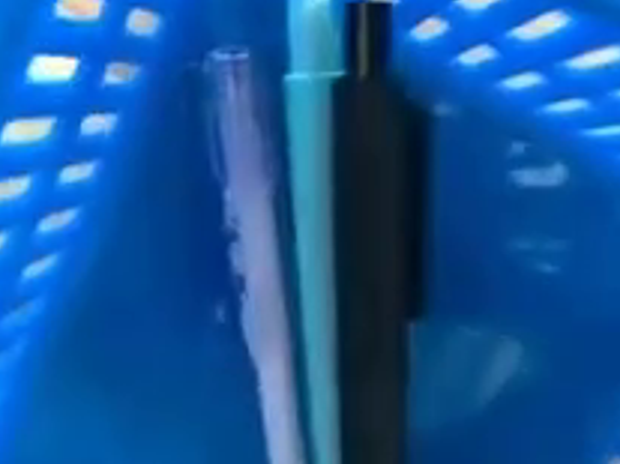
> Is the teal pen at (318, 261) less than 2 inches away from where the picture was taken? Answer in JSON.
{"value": false}
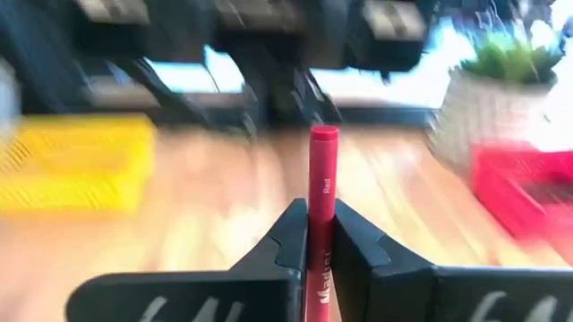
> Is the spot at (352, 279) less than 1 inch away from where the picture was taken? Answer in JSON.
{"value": false}
